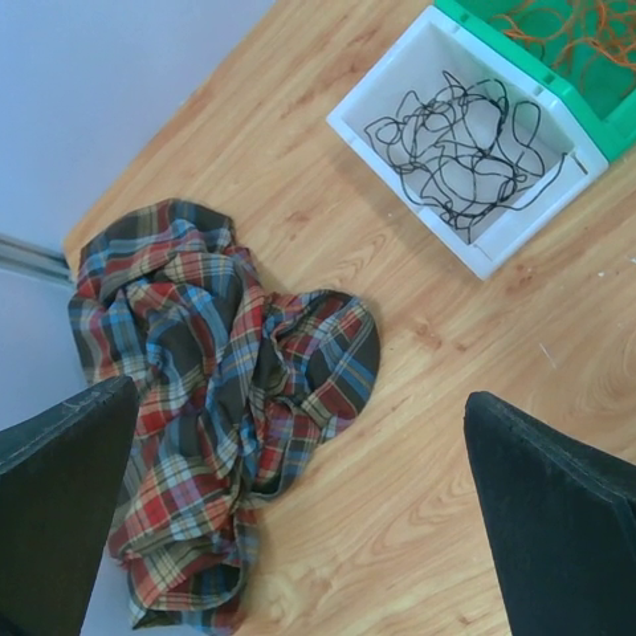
Forward distance along the tool axis, fingertips to the white bin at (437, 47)? Answer in metres.
=> Something like 0.388 meters.
Based on this wrist cam shot, is the plaid cloth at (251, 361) left of where the TCP is now?
=> Yes
Does the end effector need a leftward or rightward shift to align with the white bin?
=> I'd say right.
What is the remaining forward travel for the fingers to reach the plaid cloth? Answer in metres.
=> 0.207 meters more.
